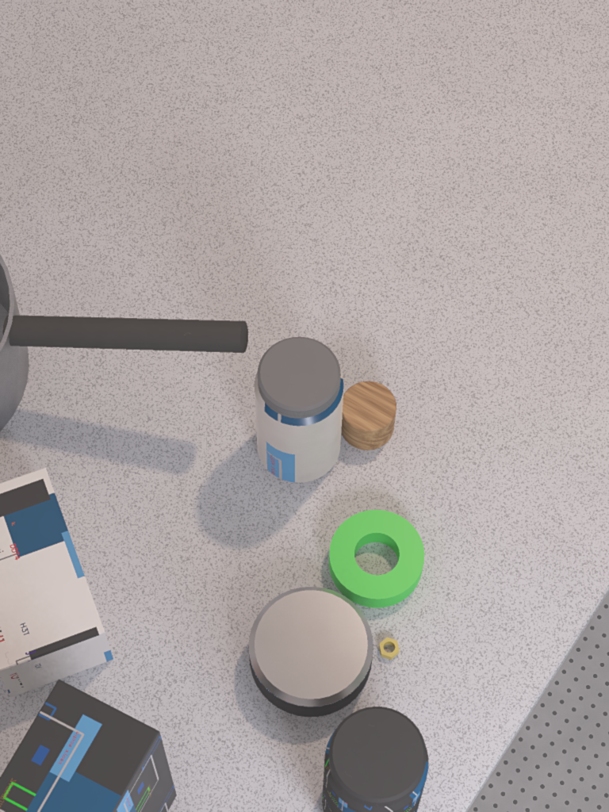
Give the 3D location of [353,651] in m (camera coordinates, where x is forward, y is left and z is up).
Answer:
(1.183, -0.033, -0.166)

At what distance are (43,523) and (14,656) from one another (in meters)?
0.095

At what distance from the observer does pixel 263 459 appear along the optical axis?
1.264 m

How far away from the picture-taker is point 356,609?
119.8 cm

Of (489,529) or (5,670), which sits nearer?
(5,670)

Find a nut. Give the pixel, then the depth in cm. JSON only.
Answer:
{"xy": [388, 642], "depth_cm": 121.8}

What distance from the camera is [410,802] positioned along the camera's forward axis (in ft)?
3.488

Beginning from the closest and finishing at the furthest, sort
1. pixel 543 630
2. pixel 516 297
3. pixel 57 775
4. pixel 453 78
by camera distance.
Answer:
1. pixel 57 775
2. pixel 543 630
3. pixel 516 297
4. pixel 453 78

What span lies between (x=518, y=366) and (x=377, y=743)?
0.368 meters

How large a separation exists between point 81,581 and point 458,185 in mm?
452

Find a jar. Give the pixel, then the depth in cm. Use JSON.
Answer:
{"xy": [374, 764], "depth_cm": 105.3}

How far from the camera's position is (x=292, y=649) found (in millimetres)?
1184

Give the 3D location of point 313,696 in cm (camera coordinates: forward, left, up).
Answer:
(117.0, -0.6, -19.5)

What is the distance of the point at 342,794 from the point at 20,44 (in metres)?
0.706

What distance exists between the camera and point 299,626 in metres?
1.191

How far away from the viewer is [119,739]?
102.4cm

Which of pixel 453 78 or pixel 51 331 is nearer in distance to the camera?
pixel 51 331

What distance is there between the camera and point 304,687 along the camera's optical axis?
1172 millimetres

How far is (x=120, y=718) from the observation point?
1030 millimetres
